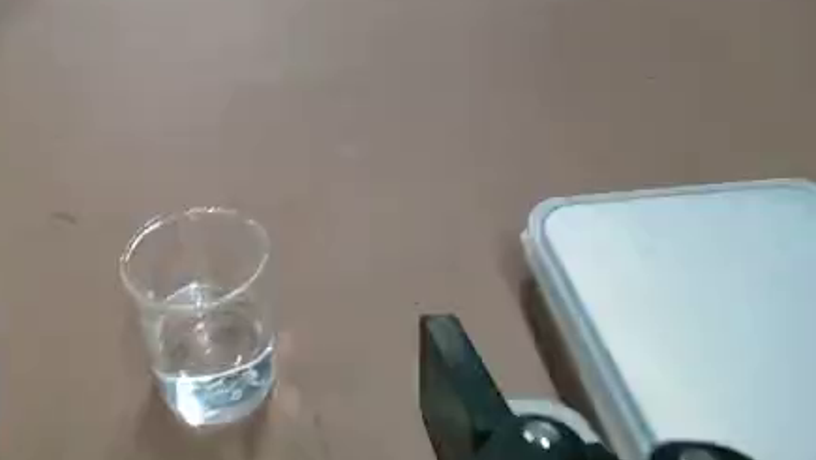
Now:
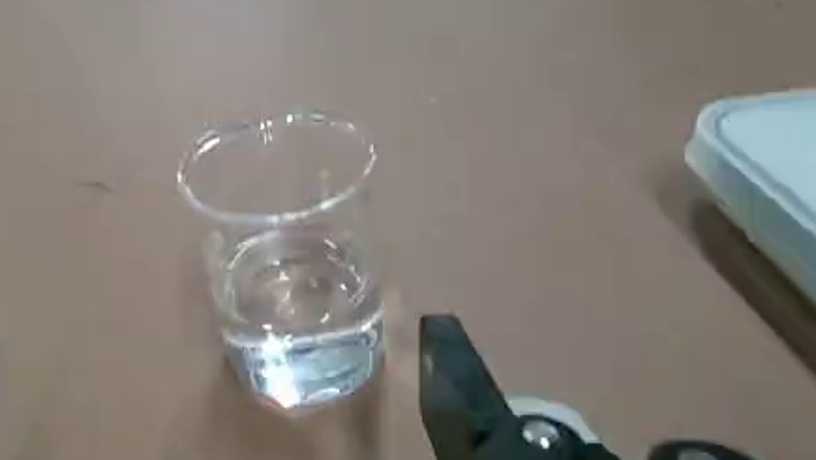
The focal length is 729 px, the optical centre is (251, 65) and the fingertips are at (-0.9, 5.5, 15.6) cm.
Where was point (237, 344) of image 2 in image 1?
[161, 377]
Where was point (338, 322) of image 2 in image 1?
[240, 362]
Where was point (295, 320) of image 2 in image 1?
[209, 359]
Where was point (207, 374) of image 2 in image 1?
[140, 398]
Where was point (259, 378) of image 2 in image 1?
[175, 404]
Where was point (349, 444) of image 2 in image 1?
[241, 457]
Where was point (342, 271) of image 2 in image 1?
[248, 322]
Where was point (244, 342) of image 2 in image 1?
[166, 377]
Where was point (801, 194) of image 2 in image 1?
[580, 290]
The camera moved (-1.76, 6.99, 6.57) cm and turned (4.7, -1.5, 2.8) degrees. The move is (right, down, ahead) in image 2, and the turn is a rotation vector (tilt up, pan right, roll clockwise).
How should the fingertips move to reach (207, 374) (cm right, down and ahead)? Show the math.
Match in image 1: (140, 398)
Lens distortion: small
Corrected for the turn = (140, 398) rotated by (-4.7, 1.5, -2.8) degrees = (174, 477)
Shift in y = 477 − 374 = 103 px
Pixels from centre = 477 − 65 = 412 px
Depth = (focal length × move down − pixels from centre × move ahead) / shift = (729 × 6.99 − 412 × 6.57) / 103 = (5095.71 − 2706.84) / 103 = 2388.87 / 103 = 23.2 cm
Right of the camera = (x − centre x) × depth / focal length = (207 − 251) × 23.2 / 729 = -1.4 cm
Down from the camera = (y − centre y) × depth / focal length = (374 − 65) × 23.2 / 729 = 9.8 cm
Offset = (right, down, depth) − fingertips = (-1.4, 9.8, 23.2) − (-0.9, 5.5, 15.6) = (-0.5, 4.3, 7.6) cm
Between the fingers? no
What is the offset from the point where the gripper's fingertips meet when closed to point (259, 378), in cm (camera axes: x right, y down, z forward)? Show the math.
Match in image 1: (175, 404)
Lens distortion: small
Corrected for the turn = (175, 404) rotated by (-4.7, 1.5, -2.8) degrees = (210, 482)
Shift in y = 482 − 378 = 104 px
Pixels from centre = 482 − 65 = 417 px
Depth = (focal length × move down − pixels from centre × move ahead) / shift = (729 × 6.99 − 417 × 6.57) / 104 = (5095.71 − 2739.69) / 104 = 2356.02 / 104 = 22.7 cm
Right of the camera = (x − centre x) × depth / focal length = (259 − 251) × 22.7 / 729 = 0.2 cm
Down from the camera = (y − centre y) × depth / focal length = (378 − 65) × 22.7 / 729 = 9.7 cm
Offset = (right, down, depth) − fingertips = (0.2, 9.7, 22.7) − (-0.9, 5.5, 15.6) = (1.1, 4.2, 7.1) cm
Between the fingers? no
